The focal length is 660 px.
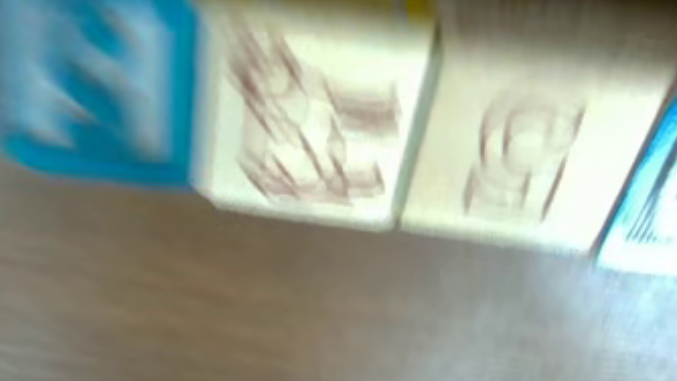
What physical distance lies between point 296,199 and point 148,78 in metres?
0.027

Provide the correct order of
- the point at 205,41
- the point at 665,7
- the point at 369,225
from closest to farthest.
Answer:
1. the point at 205,41
2. the point at 665,7
3. the point at 369,225

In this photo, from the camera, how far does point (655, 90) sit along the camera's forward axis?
0.086 metres

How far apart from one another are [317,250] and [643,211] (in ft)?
0.211

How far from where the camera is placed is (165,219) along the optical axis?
13.4cm

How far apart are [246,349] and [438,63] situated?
0.095 meters

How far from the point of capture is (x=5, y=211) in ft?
0.435

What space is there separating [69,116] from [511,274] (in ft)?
0.313

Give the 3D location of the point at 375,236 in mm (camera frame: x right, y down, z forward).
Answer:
(7, 9, 137)

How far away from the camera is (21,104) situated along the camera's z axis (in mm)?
86

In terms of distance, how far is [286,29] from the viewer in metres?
0.081

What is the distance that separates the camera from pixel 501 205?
9.5 cm

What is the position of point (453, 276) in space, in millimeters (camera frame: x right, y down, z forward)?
(24, 18, 142)

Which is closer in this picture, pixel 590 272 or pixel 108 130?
pixel 108 130

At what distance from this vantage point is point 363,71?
0.084 metres

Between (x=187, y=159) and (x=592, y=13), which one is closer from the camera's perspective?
(x=187, y=159)

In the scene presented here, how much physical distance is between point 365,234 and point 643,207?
0.182ft

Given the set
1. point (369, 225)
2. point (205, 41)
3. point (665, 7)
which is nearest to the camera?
point (205, 41)

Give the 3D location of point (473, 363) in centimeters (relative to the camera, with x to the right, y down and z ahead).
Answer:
(3.1, 4.0, 15.7)

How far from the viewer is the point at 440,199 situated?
0.094 meters

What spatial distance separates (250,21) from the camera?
8.0cm

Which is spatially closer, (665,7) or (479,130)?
(479,130)

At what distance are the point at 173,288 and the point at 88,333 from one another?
2.7 cm
